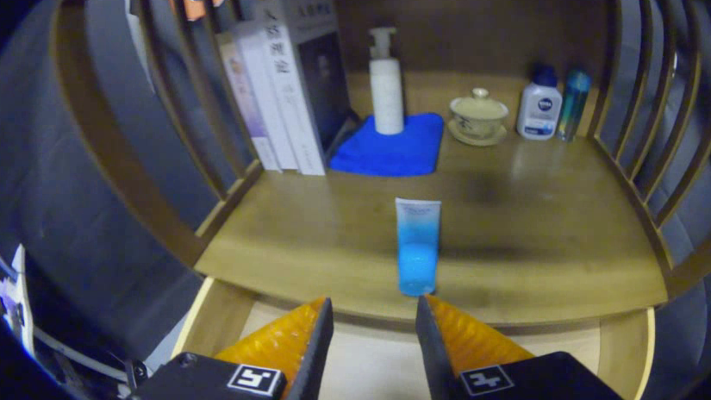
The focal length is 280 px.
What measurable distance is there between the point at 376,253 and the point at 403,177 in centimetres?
12.8

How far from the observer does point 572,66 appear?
263mm

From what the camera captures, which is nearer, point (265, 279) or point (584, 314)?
point (584, 314)

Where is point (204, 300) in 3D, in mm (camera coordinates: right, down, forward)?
(-172, 130, 259)

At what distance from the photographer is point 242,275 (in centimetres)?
26.1

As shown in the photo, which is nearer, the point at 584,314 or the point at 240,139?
the point at 584,314

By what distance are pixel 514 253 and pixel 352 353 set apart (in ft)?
0.747

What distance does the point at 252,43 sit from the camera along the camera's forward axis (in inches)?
9.91

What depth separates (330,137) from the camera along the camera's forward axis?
1.232 ft

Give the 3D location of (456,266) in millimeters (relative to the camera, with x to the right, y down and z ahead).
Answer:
(89, 70, 231)

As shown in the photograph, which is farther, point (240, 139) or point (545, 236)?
point (240, 139)

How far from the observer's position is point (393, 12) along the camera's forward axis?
0.970 feet

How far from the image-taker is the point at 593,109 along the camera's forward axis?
0.971ft

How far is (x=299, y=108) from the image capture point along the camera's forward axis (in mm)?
304

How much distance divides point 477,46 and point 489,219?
27.2 centimetres

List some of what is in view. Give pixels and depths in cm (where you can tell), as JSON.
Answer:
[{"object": "saucer", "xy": [480, 142], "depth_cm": 35.2}, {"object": "countertop", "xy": [545, 239], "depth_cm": 22.8}, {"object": "pulled-out drawer", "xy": [209, 316], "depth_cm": 26.3}, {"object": "slim teal bottle", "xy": [574, 103], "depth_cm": 29.0}, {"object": "white pump bottle", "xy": [386, 84], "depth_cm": 34.6}, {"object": "blue-and-white tube", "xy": [417, 246]}]

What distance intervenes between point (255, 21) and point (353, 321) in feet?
1.396

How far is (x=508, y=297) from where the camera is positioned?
19.6 centimetres
